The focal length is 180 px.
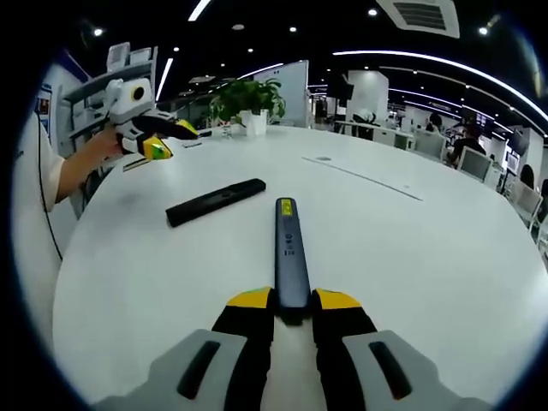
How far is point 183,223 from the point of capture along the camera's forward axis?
194 millimetres

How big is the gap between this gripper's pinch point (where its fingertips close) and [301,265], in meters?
0.01

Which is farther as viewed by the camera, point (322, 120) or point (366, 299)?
point (322, 120)

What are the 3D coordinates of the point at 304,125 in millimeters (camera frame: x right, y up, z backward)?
(123, 715, -1406)

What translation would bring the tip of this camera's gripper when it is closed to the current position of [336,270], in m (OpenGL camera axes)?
(0.029, 0.004, -0.017)

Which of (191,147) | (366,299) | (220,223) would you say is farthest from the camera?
(191,147)

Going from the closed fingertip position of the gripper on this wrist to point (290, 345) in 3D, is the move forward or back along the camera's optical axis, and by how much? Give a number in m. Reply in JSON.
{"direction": "back", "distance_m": 0.038}

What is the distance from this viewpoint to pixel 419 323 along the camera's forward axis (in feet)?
0.30

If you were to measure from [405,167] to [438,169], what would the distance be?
0.735 feet

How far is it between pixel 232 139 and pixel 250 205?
591 mm

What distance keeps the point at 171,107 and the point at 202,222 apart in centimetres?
668.8

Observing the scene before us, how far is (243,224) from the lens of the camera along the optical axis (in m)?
0.20

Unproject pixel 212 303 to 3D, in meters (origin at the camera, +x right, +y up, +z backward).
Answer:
(-0.057, -0.069, -0.112)

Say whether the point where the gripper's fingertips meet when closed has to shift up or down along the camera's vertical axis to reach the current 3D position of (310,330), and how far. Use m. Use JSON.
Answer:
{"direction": "down", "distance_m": 0.024}

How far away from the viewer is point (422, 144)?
1.71 meters

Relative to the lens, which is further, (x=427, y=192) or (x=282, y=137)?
(x=282, y=137)

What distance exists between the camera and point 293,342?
0.300 feet

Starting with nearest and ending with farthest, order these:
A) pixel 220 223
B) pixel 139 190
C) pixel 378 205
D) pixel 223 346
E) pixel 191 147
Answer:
pixel 223 346 < pixel 220 223 < pixel 378 205 < pixel 139 190 < pixel 191 147

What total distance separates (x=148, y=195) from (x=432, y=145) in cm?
258.4

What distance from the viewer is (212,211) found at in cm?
21.9

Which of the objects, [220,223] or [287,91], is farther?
[287,91]

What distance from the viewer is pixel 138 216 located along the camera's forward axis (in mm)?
203

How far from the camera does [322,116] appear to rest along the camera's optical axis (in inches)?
199.21

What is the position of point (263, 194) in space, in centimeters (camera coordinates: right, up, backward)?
(-3.9, 2.2, -26.1)

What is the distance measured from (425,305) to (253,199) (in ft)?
0.79

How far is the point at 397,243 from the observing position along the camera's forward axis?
0.17 m

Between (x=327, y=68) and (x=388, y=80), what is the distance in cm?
209.5
